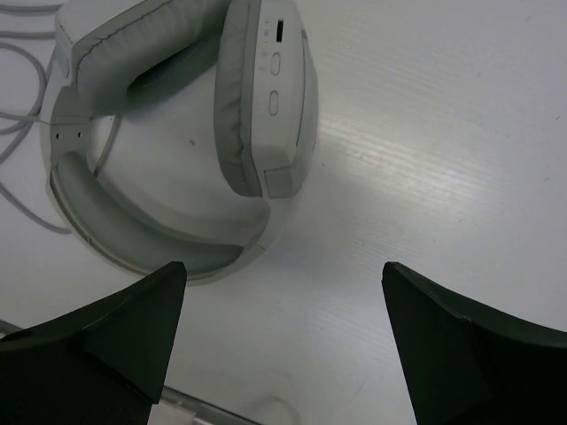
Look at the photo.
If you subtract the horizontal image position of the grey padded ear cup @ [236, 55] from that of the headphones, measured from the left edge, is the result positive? No.
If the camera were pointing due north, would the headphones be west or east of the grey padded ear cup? West.
